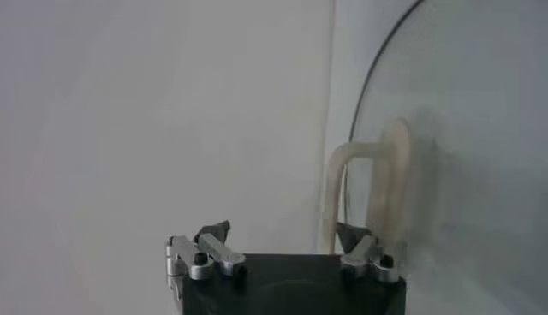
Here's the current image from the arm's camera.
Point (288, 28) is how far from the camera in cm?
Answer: 39.4 centimetres
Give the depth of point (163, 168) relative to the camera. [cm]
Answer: 42.5 centimetres
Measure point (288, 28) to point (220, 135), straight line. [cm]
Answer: 18.0 centimetres
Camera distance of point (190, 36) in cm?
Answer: 38.8 centimetres
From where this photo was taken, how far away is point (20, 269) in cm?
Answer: 44.4 centimetres
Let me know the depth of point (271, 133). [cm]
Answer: 42.5 centimetres
